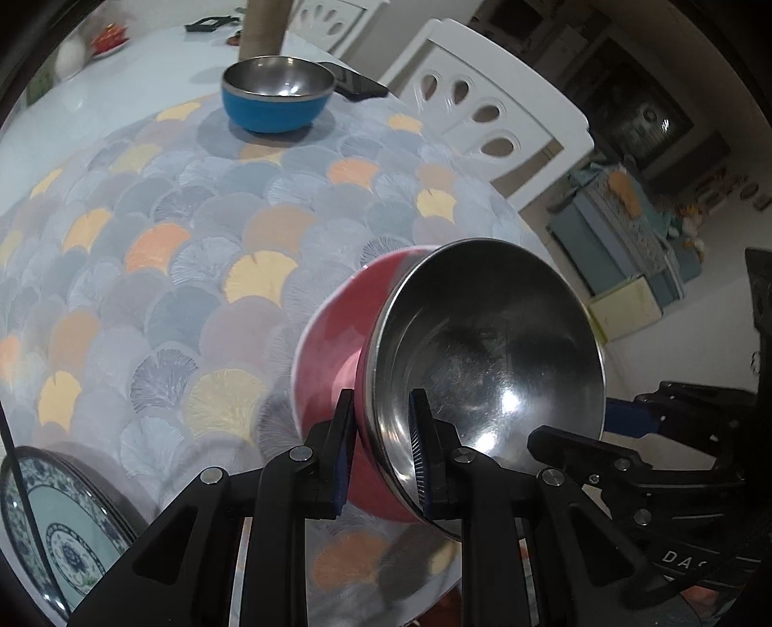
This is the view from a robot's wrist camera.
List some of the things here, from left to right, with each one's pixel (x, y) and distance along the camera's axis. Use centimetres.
- blue metal bowl: [264, 94]; 23.4 cm
- black smartphone: [353, 86]; 31.8 cm
- white chair: [494, 110]; 35.5 cm

